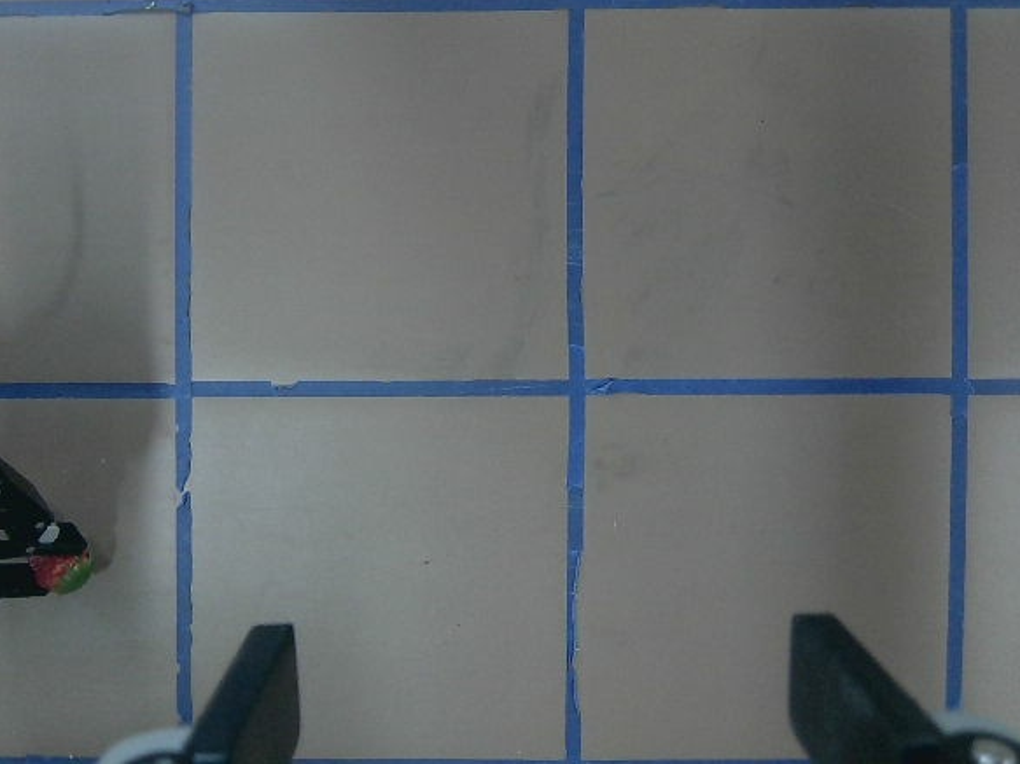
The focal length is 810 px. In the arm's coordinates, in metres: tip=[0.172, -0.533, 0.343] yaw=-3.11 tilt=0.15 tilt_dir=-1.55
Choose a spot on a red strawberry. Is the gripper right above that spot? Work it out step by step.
Red strawberry: pixel (60, 576)
Spot straight below the gripper: (503, 466)
Error right in the picture ≈ -0.249 m
Error up in the picture ≈ -0.050 m
Picture right, in the arm's axes = (cos(yaw), sin(yaw)) = (cos(-3.11), sin(-3.11)) = (-1.000, -0.032)
Picture up, in the arm's axes = (-sin(yaw), cos(yaw)) = (0.032, -1.000)
Move = error right × picture right + error up × picture up = -0.249 × (-1.000, -0.032) + (-0.050) × (0.032, -1.000) = (0.247, 0.058) m
Target = tip + move = (0.172, -0.533) + (0.247, 0.058) = (0.419, -0.475) m
Distance to move = √(0.247² + 0.058²) = 0.254 m
Lined up (within 0.02 m)? 0.254 ≥ 0.02, so no
